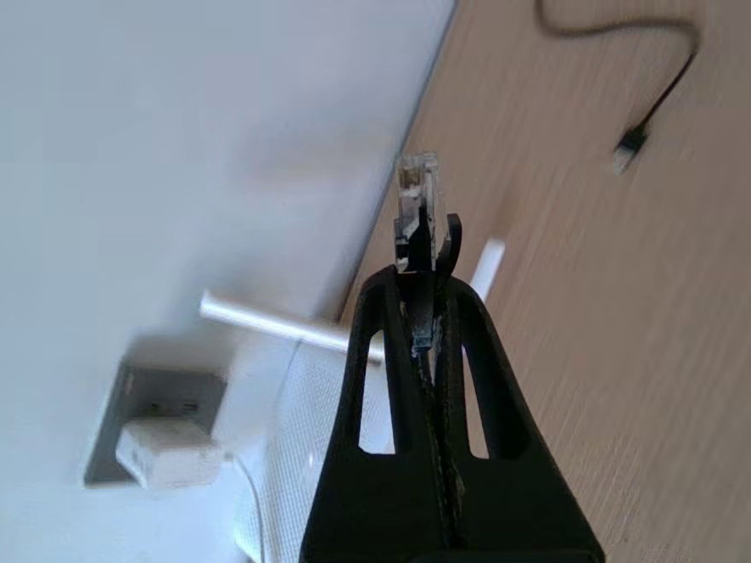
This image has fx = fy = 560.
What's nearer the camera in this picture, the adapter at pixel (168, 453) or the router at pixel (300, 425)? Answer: the adapter
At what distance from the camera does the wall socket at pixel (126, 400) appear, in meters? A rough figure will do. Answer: about 0.38 meters
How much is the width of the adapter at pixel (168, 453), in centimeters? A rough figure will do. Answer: about 5 centimeters
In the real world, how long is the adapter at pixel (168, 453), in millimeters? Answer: about 72 millimeters
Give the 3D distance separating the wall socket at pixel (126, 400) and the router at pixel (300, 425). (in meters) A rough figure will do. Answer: about 0.14 meters
